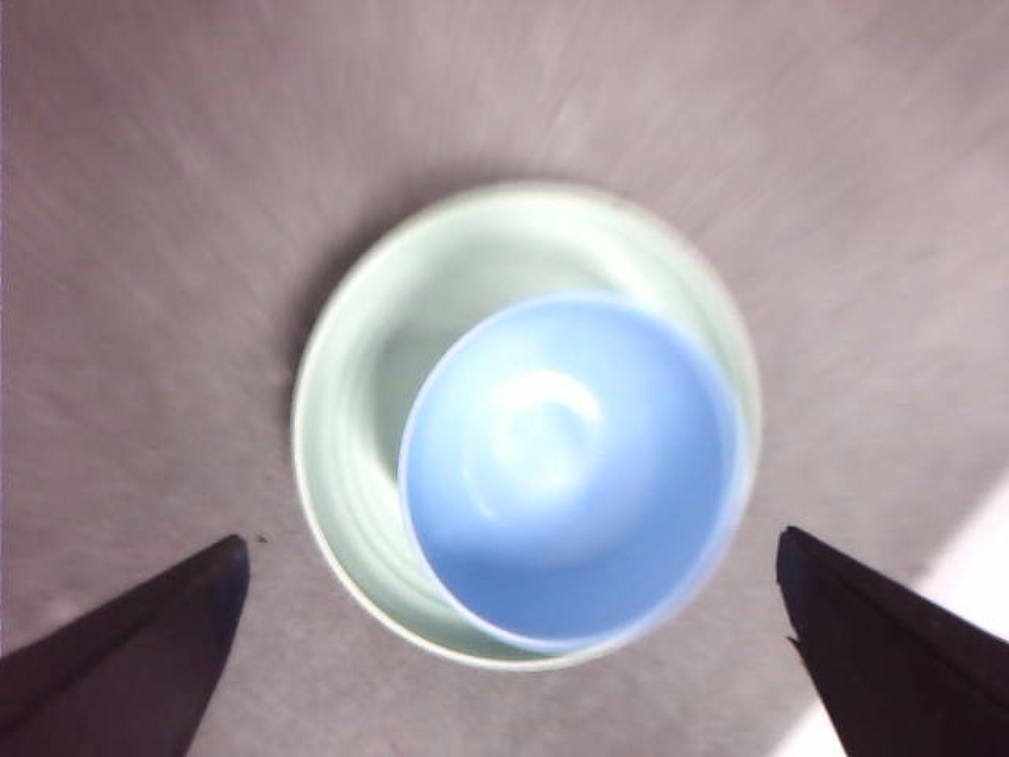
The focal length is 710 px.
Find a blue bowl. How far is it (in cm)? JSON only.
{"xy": [573, 456], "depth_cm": 32.9}
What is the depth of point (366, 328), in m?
0.298
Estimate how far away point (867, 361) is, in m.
0.364
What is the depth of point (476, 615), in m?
0.269
